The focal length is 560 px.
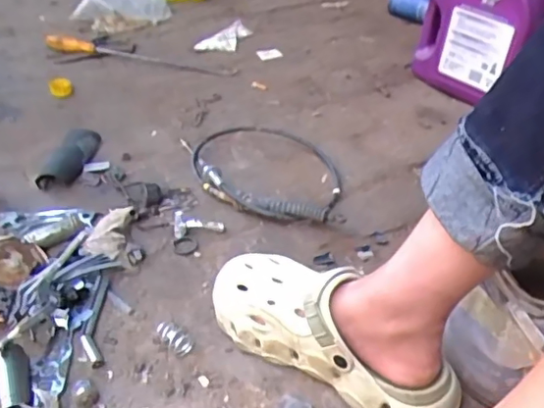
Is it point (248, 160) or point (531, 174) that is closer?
point (531, 174)

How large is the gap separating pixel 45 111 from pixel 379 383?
652mm

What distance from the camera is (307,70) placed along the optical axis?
108.6 cm

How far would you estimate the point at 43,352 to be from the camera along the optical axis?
557 millimetres

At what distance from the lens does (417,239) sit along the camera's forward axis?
1.531 ft

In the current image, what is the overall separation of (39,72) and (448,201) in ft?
2.506

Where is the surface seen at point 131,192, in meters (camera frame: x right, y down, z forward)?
(-0.184, -0.015, 0.735)

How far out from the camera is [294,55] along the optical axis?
3.665ft

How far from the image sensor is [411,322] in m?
0.485

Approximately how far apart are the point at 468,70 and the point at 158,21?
0.592 meters

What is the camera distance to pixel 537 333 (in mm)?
510

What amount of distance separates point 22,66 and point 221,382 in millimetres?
689

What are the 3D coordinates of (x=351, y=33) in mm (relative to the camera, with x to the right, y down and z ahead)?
(169, -364, 1204)

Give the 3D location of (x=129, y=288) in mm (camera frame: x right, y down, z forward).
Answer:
(-160, 95, 629)

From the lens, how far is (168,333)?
572 millimetres

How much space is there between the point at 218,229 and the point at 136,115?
278 mm

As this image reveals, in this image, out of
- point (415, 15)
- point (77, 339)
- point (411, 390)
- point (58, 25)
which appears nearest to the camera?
point (411, 390)

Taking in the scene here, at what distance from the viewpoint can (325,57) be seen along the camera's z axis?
3.696 feet

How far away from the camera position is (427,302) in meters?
0.475

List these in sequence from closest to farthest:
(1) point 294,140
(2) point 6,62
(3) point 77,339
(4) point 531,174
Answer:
1. (4) point 531,174
2. (3) point 77,339
3. (1) point 294,140
4. (2) point 6,62

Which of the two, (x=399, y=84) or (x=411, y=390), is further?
(x=399, y=84)

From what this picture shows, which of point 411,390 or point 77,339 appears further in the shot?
point 77,339

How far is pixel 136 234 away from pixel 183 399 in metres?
0.223
